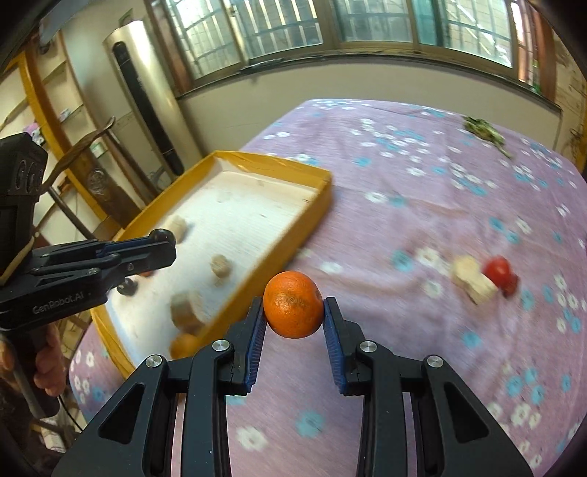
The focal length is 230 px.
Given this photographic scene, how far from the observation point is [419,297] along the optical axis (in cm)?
17.6

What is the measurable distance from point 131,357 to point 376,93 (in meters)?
1.356

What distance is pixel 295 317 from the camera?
10.1cm

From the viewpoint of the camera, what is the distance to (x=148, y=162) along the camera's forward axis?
1618 millimetres

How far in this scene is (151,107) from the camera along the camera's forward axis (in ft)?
3.956

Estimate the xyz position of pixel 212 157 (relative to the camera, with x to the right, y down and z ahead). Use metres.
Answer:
(-0.137, -0.152, 0.357)

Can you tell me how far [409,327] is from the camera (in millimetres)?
163

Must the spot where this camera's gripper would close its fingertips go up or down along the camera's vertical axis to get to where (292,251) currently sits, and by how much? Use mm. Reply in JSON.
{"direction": "up", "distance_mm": 30}

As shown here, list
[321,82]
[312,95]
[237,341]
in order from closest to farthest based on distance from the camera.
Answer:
[237,341]
[321,82]
[312,95]

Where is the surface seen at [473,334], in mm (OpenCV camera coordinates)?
(157, 78, 137)

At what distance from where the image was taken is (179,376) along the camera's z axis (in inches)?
2.42

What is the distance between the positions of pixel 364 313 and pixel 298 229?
0.339 feet

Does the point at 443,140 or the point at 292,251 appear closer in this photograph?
the point at 292,251

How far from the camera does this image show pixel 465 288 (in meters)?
0.161

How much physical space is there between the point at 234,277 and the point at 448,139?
45.1 centimetres

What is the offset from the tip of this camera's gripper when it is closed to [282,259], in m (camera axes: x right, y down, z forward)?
(-0.010, -0.023, 0.092)

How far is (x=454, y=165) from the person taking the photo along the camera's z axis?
27.7 cm

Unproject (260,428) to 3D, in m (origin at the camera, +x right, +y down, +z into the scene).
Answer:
(-0.025, 0.147, 0.136)

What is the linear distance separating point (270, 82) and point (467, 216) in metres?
1.403

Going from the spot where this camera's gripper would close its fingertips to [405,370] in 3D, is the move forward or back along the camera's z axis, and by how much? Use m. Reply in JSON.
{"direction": "back", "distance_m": 0.066}

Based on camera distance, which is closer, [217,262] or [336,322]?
[336,322]

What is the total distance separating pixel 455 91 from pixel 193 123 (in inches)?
77.37

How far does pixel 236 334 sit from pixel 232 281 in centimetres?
15.4

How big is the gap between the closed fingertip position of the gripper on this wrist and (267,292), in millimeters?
25

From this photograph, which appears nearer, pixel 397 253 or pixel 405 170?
pixel 397 253

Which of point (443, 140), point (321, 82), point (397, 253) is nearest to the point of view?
point (397, 253)

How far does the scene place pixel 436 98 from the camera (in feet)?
2.571
